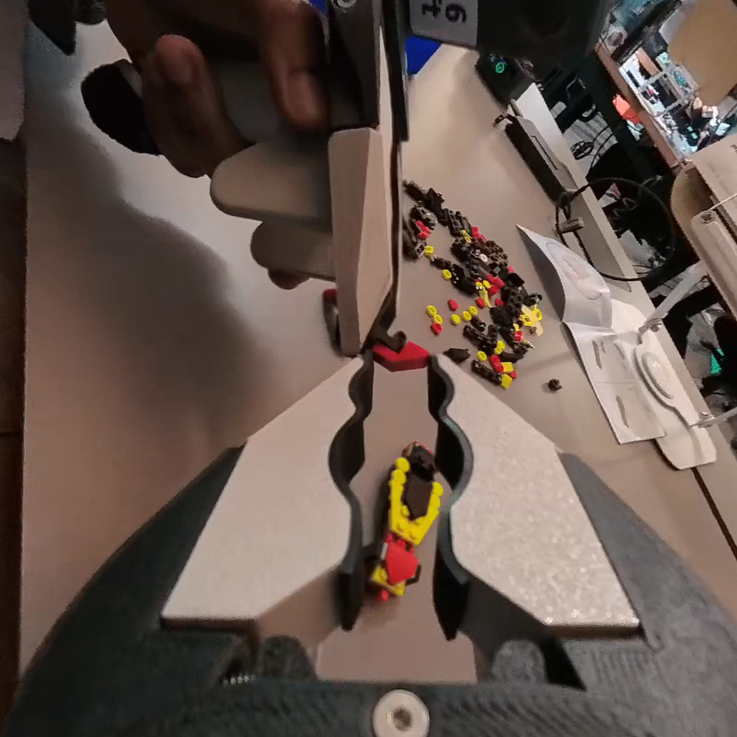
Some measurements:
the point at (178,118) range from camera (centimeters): 18
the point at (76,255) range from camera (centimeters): 21
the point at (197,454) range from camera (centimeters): 20
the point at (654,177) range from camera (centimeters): 173
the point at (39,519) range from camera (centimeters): 16
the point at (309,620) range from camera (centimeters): 7
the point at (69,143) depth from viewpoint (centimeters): 24
